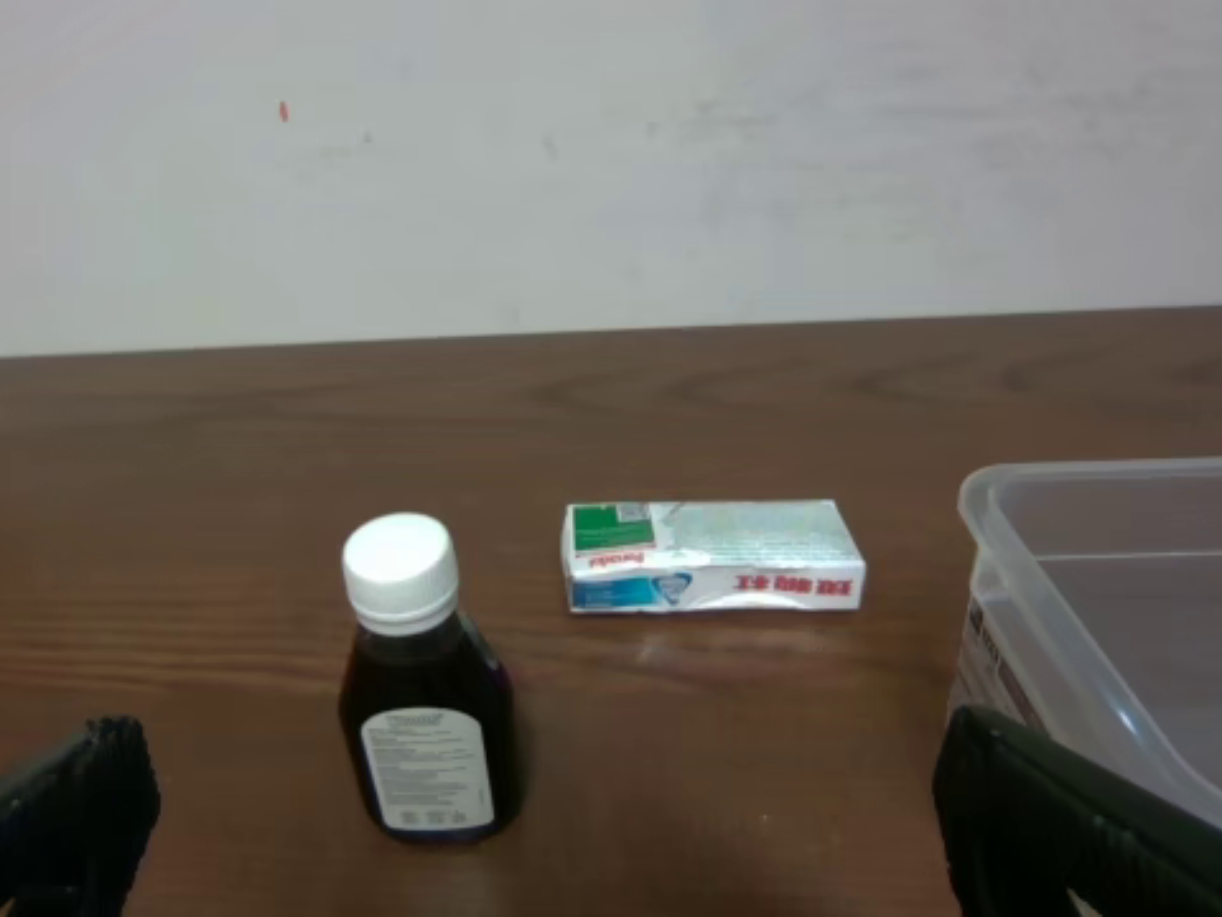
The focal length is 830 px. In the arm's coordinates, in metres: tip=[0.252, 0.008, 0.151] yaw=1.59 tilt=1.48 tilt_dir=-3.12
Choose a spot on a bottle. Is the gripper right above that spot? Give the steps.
Bottle: pixel (426, 701)
Where the gripper would land: below the picture
Gap right in the picture ≈ -0.032 m
Gap up in the picture ≈ 0.099 m
Picture right, in the arm's axes = (cos(yaw), sin(yaw)) = (cos(1.59), sin(1.59)) = (-0.019, 1.000)
Picture up, in the arm's axes = (-sin(yaw), cos(yaw)) = (-1.000, -0.019)
Move = gap right * picture right + gap up * picture up = -0.032 * (-0.019, 1.000) + 0.099 * (-1.000, -0.019) = (-0.098, -0.034) m
Goal = tip + move = (0.252, 0.008) + (-0.098, -0.034) = (0.154, -0.026) m
Distance to move = sqrt((-0.098)^2 + (-0.034)^2) = 0.104 m
Lined up (within 0.02 m)? 0.104 >= 0.02, so no
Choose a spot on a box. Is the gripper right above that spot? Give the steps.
Box: pixel (653, 556)
Where the gripper would land: below the picture
Gap right in the picture ≈ 0.046 m
Gap up in the picture ≈ 0.203 m
Picture right, in the arm's axes = (cos(yaw), sin(yaw)) = (cos(1.59), sin(1.59)) = (-0.019, 1.000)
Picture up, in the arm's axes = (-sin(yaw), cos(yaw)) = (-1.000, -0.019)
Move = gap right * picture right + gap up * picture up = 0.046 * (-0.019, 1.000) + 0.203 * (-1.000, -0.019) = (-0.204, 0.042) m
Goal = tip + move = (0.252, 0.008) + (-0.204, 0.042) = (0.048, 0.050) m
Distance to move = sqrt((-0.204)^2 + 0.042^2) = 0.208 m
Lined up (within 0.02 m)? 0.208 >= 0.02, so no
